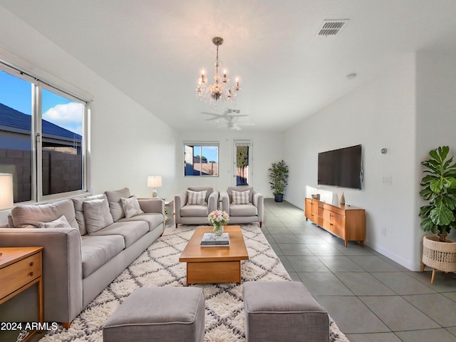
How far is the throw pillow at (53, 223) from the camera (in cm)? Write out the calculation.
Edges: (37, 224), (69, 224)
Actual size: about 32.8 cm
Apparent size = 69 - 37 = 32 px
Focal length: about 210 px
Distance = focal length * actual size / apparent size = 210 * 32.8 / 32 = 215.2 cm
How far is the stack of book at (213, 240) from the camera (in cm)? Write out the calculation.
Edges: (201, 239), (229, 239)
Actual size: about 36.9 cm
Apparent size = 229 - 201 = 28 px
Distance = focal length * actual size / apparent size = 210 * 36.9 / 28 = 276.8 cm
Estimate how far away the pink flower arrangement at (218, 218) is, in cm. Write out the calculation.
Edges: (207, 217), (229, 217)
Actual size: about 30.8 cm
Apparent size = 229 - 207 = 22 px
Distance = focal length * actual size / apparent size = 210 * 30.8 / 22 = 294.0 cm
